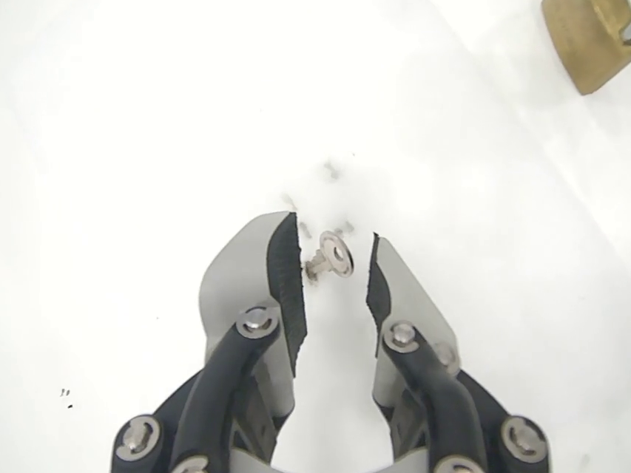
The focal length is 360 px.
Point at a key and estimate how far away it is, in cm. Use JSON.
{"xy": [330, 255], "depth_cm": 15.6}
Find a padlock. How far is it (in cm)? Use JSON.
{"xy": [595, 24], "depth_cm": 12.0}
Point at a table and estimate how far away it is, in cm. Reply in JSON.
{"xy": [76, 75], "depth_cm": 18.4}
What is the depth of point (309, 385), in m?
0.16
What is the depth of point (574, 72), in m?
0.14
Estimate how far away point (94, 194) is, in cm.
18.3
